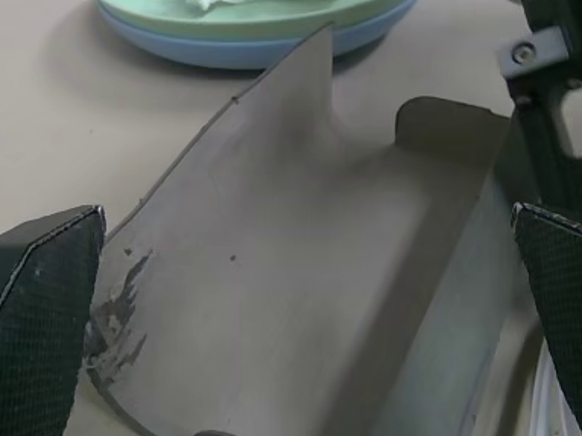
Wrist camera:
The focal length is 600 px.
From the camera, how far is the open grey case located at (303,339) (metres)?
around 0.178 m
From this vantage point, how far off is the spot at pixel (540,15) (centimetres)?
around 14.6 cm
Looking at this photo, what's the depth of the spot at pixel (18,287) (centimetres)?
around 6.8 cm
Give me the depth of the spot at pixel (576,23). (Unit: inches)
around 5.6 in
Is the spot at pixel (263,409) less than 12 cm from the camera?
no
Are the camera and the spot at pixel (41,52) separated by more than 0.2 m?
yes
